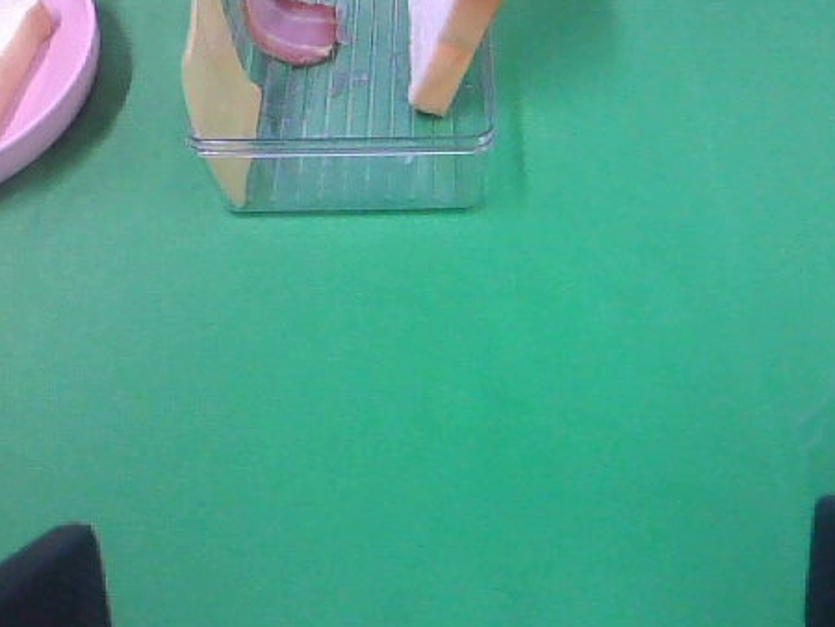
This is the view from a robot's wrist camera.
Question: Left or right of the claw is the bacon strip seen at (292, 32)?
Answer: Should be left.

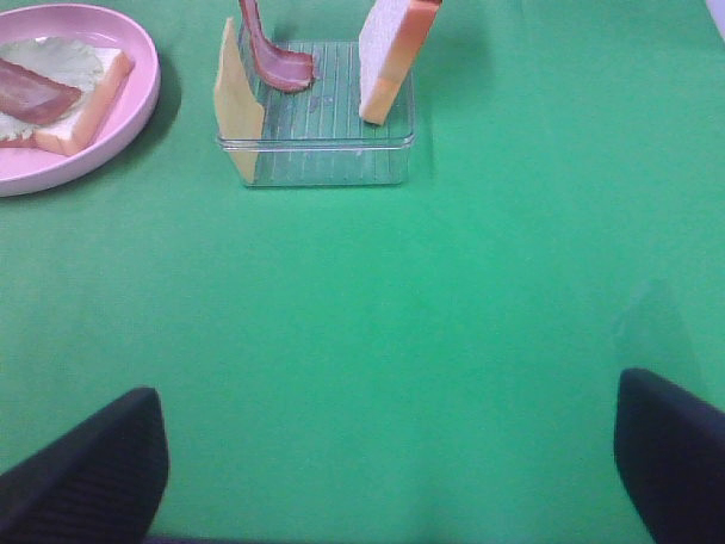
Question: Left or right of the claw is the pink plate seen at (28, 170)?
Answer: Should be left.

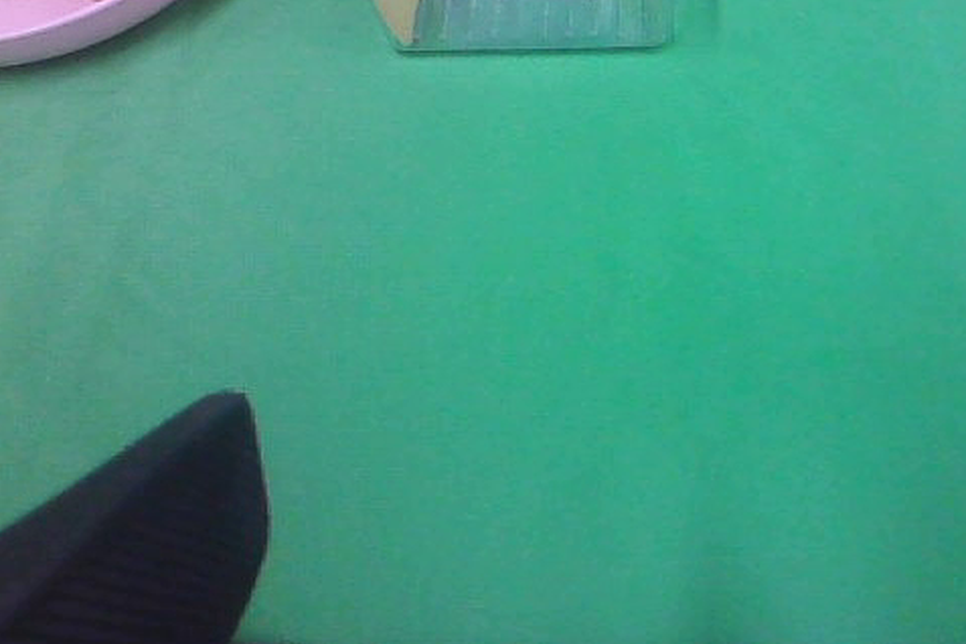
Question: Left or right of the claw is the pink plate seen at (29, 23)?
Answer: Should be left.

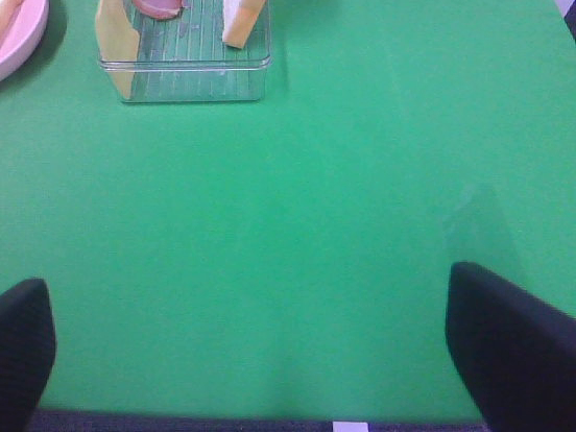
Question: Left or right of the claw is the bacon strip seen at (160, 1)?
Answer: Should be left.

